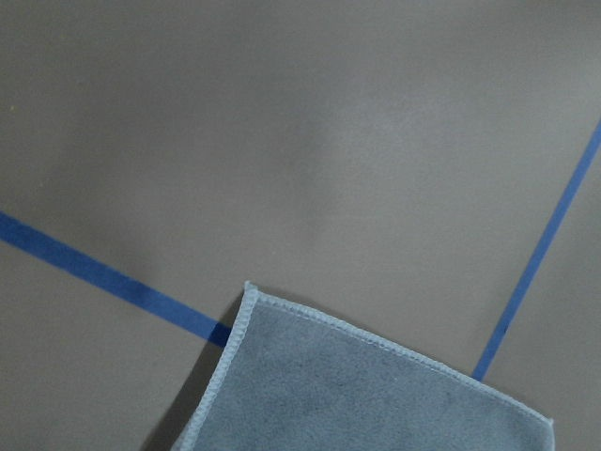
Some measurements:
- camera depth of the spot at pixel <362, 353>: 23.0 centimeters
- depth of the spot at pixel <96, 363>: 18.6 centimeters
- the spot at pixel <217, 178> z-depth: 19.4 centimeters
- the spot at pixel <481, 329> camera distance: 25.9 centimeters
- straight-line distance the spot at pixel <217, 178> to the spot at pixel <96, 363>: 9.5 centimeters
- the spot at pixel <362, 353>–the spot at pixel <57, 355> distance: 14.3 centimeters
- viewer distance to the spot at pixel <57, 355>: 18.1 centimeters
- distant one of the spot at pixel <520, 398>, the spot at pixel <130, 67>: the spot at pixel <520, 398>
